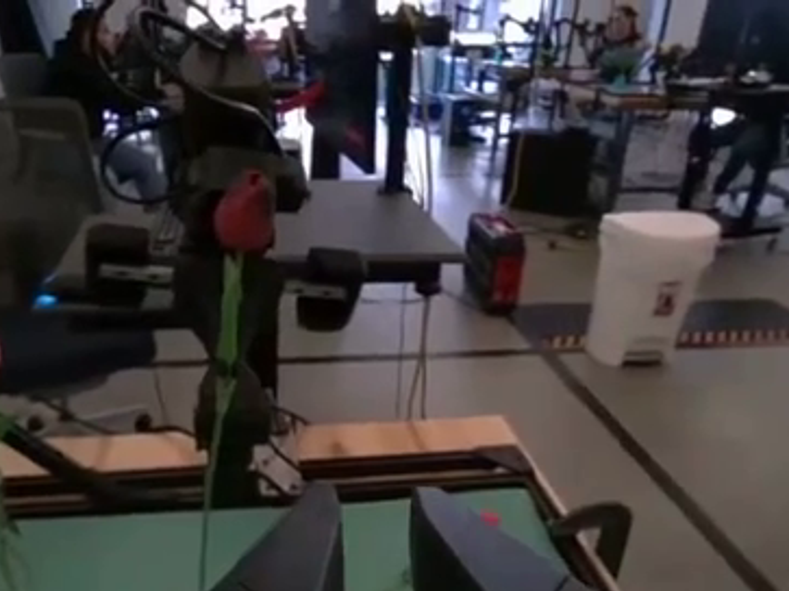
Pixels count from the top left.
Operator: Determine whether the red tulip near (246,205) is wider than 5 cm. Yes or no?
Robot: no
